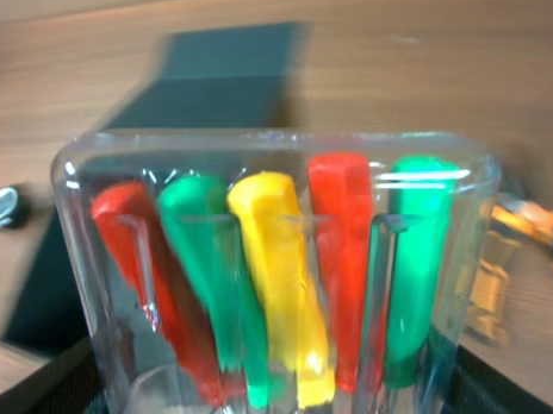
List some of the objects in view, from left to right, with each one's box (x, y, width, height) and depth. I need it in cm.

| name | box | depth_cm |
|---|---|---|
| black box | [1, 23, 299, 332] | 47.1 |
| red plastic stick | [92, 182, 154, 225] | 6.5 |
| green plastic stick | [157, 176, 112, 232] | 6.4 |
| yellow plastic stick | [228, 171, 107, 237] | 6.3 |
| red plastic stick | [309, 152, 65, 241] | 6.3 |
| green plastic stick | [384, 156, 74, 232] | 6.3 |

